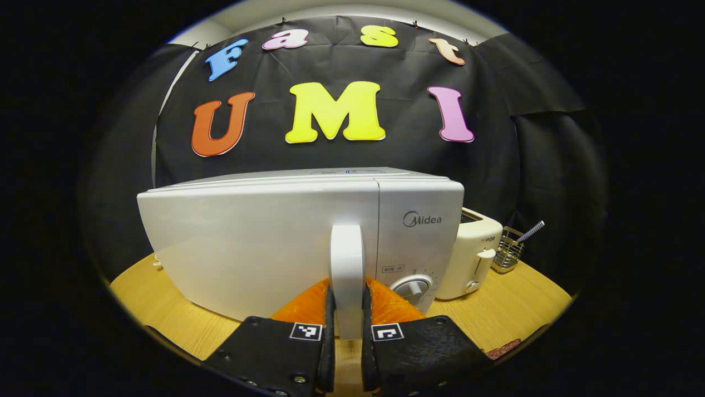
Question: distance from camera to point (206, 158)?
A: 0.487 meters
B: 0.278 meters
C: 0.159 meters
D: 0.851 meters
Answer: A

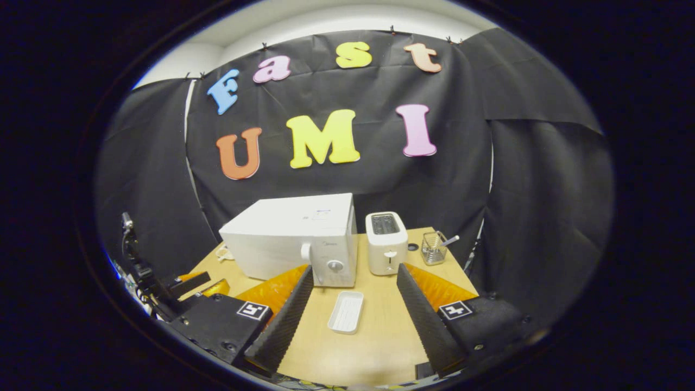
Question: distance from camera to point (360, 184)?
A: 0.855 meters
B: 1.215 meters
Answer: A

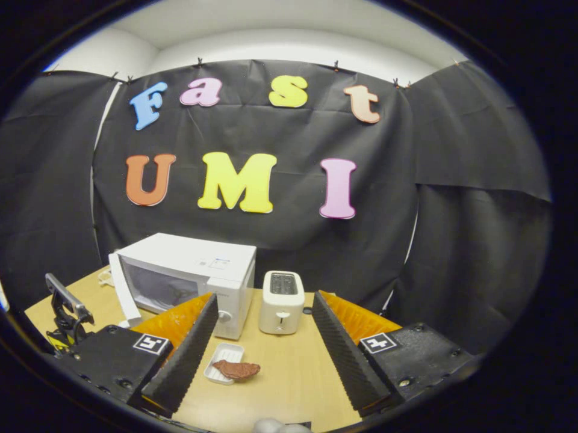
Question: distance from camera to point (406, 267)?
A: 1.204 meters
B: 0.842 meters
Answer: B

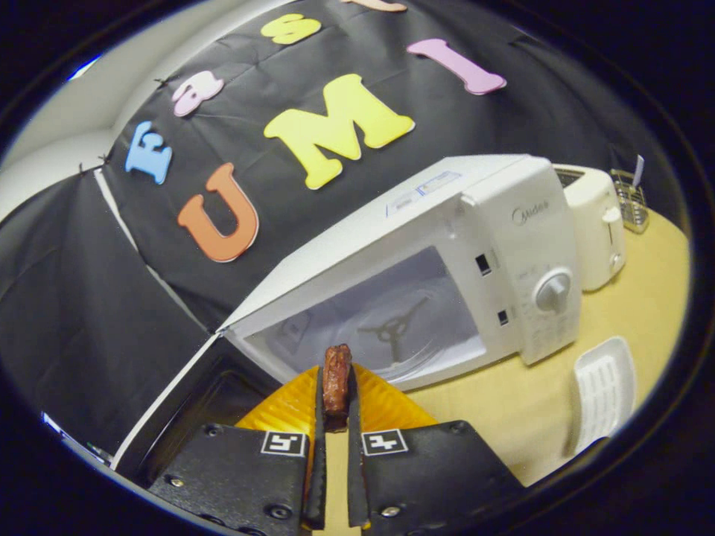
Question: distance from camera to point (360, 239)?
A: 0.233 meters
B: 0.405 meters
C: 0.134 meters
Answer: A

